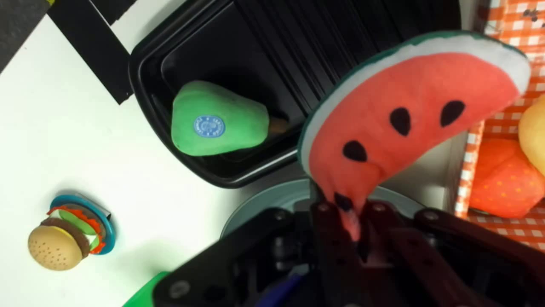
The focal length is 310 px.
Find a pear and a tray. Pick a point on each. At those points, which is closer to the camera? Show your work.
Pear: at (217, 119), depth ≈ 23.1 cm
Tray: at (250, 55), depth ≈ 26.9 cm
Compare the depths: 23.1 < 26.9
Closer to the camera: pear
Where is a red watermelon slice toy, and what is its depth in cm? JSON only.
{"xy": [409, 111], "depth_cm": 11.7}
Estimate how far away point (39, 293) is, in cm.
55.7
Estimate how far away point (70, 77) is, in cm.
32.8
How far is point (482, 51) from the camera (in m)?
0.11
